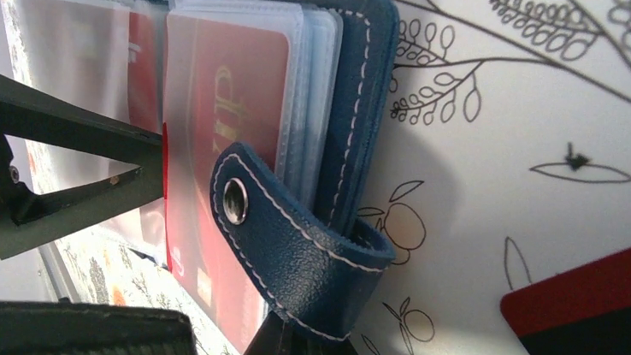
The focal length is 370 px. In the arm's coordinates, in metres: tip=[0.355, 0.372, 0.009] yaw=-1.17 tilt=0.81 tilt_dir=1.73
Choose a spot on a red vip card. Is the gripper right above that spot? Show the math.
Red vip card: at (582, 317)
Going straight down, the gripper lands at: (305, 328)
Error right in the picture: about 0.055 m
Error up in the picture: about 0.027 m
Picture right, in the arm's axes = (cos(yaw), sin(yaw)) = (cos(-1.17), sin(-1.17)) = (0.390, -0.921)
Picture up, in the arm's axes = (-sin(yaw), cos(yaw)) = (0.921, 0.390)
Move = error right * picture right + error up * picture up = 0.055 * (0.390, -0.921) + 0.027 * (0.921, 0.390) = (0.046, -0.040) m
Goal = tip + move = (0.355, 0.372) + (0.046, -0.040) = (0.401, 0.332) m
Length of the move = sqrt(0.046^2 + (-0.040)^2) = 0.061 m
Lined up (within 0.02 m)? 0.061 >= 0.02, so no
